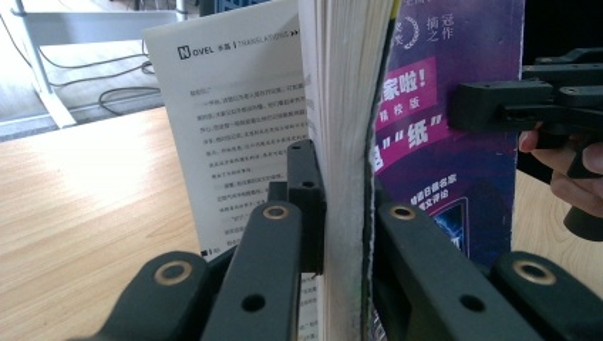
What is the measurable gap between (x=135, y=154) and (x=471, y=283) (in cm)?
37.4

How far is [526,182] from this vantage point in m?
0.44

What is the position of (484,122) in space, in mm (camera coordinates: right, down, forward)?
(90, -24, 151)

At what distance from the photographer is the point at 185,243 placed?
10.57 inches

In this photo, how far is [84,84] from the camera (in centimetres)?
165.2

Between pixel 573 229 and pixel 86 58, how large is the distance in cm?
232.5

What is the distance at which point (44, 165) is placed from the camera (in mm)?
313

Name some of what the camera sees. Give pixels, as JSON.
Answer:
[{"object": "white printed page", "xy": [235, 121]}]

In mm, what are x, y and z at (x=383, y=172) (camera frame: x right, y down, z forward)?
(38, 1, 145)

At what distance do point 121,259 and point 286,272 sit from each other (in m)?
0.24

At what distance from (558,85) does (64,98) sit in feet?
6.26

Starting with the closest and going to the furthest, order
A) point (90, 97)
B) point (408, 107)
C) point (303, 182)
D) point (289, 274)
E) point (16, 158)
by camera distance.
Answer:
point (289, 274)
point (303, 182)
point (408, 107)
point (16, 158)
point (90, 97)

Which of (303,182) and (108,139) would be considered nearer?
(303,182)

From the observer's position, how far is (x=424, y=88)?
15.0cm

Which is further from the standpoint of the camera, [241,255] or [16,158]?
[16,158]

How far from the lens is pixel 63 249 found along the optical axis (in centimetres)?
24.5

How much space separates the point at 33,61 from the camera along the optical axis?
4.459 ft

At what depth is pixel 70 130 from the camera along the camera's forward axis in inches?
14.44
